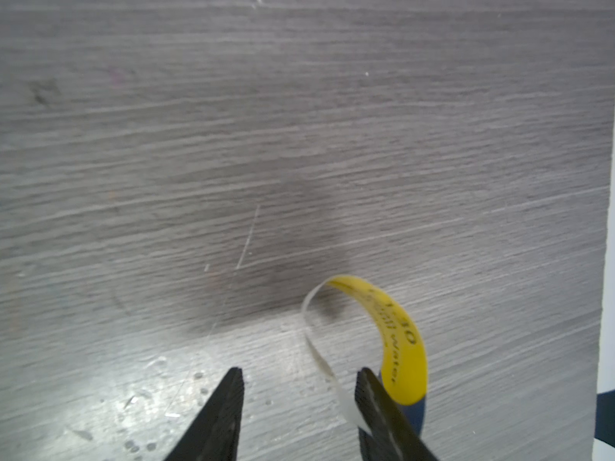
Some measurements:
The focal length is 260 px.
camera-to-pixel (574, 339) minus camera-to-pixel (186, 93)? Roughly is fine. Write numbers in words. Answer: Seventy-four millimetres.
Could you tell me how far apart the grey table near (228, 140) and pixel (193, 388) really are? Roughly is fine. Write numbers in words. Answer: One hundred millimetres.
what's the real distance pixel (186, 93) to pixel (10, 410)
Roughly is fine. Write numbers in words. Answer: One hundred thirty millimetres.
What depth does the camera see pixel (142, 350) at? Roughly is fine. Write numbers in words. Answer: One hundred five millimetres.
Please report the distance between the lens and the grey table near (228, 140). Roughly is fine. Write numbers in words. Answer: One hundred five millimetres.
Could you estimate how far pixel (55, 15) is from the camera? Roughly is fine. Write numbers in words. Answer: Eighty-seven millimetres.
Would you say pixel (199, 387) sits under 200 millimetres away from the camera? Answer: Yep.
